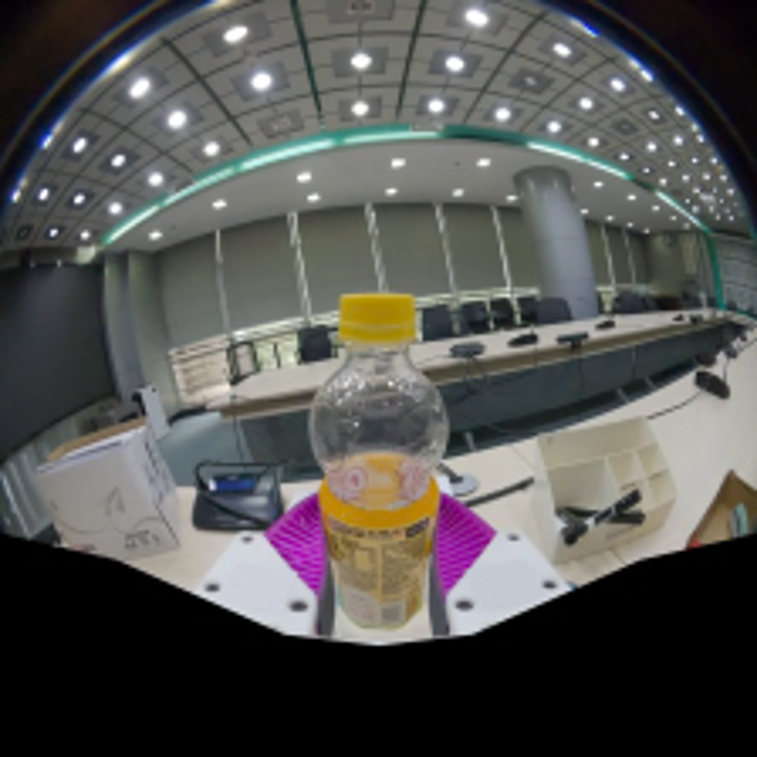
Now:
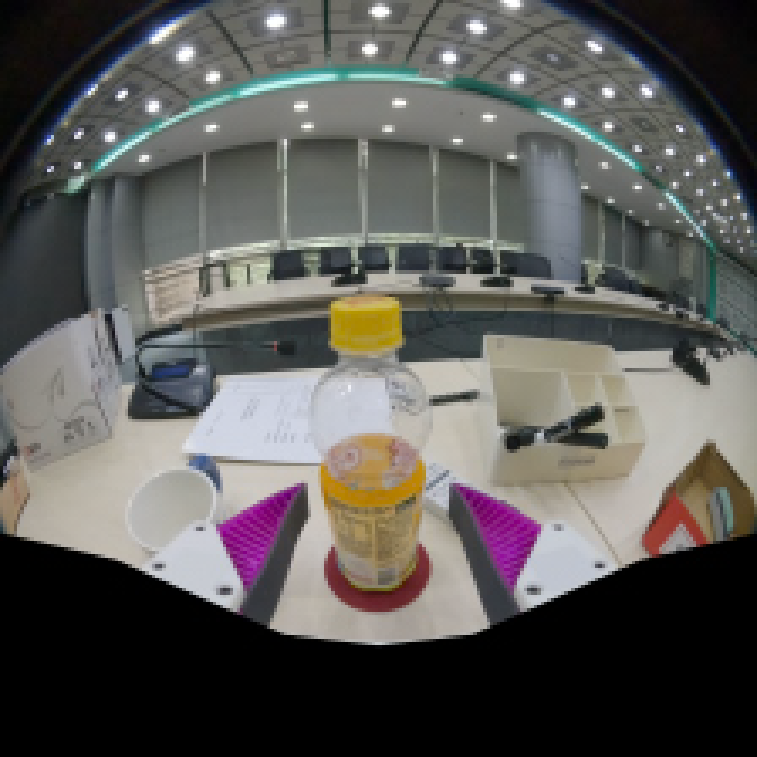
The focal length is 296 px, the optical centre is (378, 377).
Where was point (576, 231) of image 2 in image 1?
[586, 263]
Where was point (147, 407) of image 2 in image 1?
[214, 520]
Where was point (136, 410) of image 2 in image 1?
[202, 521]
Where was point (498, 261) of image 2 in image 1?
[517, 309]
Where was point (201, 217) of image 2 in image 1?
[221, 297]
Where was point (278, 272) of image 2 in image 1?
[306, 349]
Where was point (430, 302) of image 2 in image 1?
[464, 372]
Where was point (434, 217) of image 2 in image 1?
[449, 277]
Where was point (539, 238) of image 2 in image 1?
[552, 279]
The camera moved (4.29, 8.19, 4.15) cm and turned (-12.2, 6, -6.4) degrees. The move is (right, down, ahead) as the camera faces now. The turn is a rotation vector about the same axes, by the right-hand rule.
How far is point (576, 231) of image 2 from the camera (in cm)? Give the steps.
Match in image 1: (586, 263)
Lens distortion: too large to triangulate
Depth by eye ≈ 311.3 cm
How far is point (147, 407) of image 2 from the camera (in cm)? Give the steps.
Match in image 1: (214, 520)
Lens distortion: too large to triangulate
Depth by eye ≈ 41.4 cm
